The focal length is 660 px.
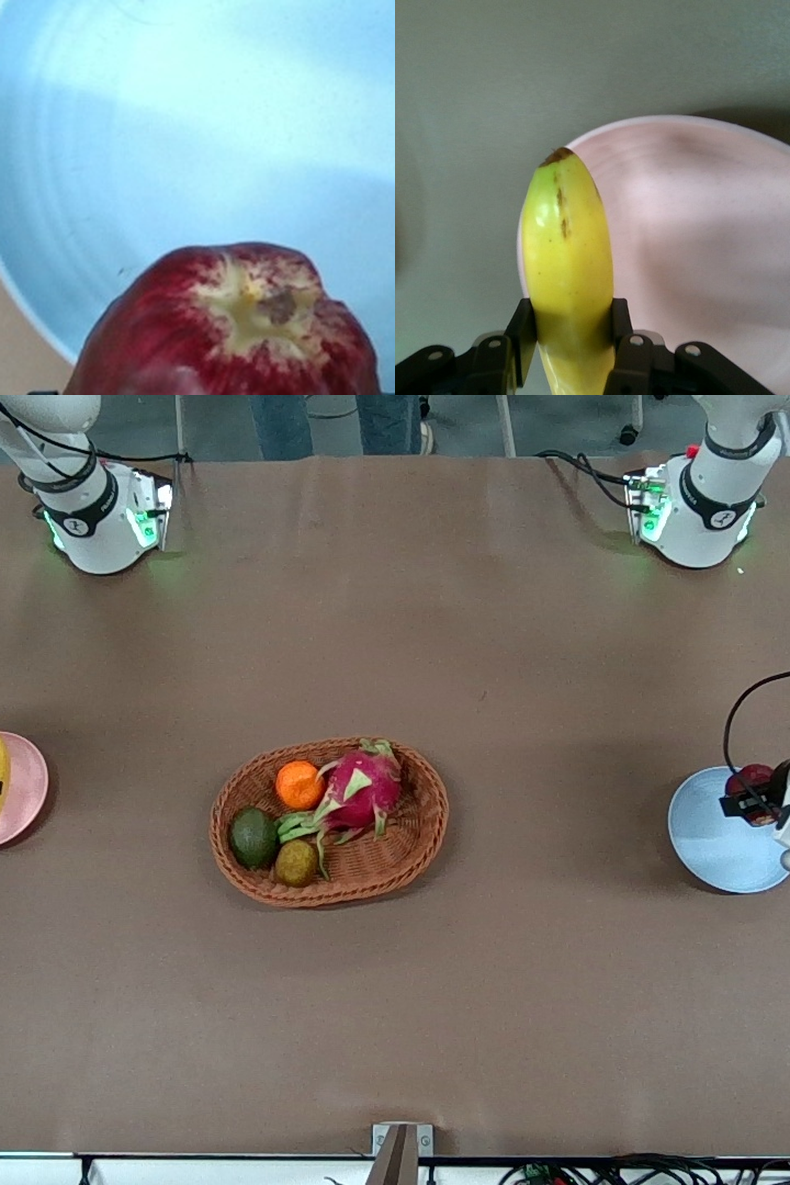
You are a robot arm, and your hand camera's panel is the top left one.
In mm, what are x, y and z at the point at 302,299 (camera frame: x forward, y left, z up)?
(128, -21, -20)

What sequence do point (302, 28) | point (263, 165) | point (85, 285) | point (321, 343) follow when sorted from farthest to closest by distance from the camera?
point (85, 285) > point (263, 165) > point (302, 28) > point (321, 343)

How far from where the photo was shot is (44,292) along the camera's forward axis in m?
0.24

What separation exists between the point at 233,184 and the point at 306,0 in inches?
2.58

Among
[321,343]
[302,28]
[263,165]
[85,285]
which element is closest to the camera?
[321,343]

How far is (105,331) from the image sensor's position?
5.24 inches

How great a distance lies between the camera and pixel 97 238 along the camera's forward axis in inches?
9.51

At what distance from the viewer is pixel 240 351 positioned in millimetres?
117

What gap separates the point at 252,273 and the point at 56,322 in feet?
0.43

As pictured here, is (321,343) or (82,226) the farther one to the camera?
(82,226)

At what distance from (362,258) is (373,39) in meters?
0.08

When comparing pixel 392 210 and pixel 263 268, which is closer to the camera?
pixel 263 268

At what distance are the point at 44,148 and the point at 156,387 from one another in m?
0.13

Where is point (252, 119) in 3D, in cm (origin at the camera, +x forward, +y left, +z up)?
(21.6, -1.8, 2.6)

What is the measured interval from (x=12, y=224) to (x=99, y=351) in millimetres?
112

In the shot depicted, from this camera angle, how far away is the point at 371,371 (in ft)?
0.43

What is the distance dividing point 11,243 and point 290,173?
0.10 metres

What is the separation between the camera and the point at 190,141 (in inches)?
8.78

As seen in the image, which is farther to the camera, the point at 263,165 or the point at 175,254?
the point at 263,165

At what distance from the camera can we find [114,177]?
23.2cm

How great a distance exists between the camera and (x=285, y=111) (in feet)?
0.70

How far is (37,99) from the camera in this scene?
21.8 centimetres

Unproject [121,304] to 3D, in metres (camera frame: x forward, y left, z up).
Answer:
(0.135, 0.015, -0.022)
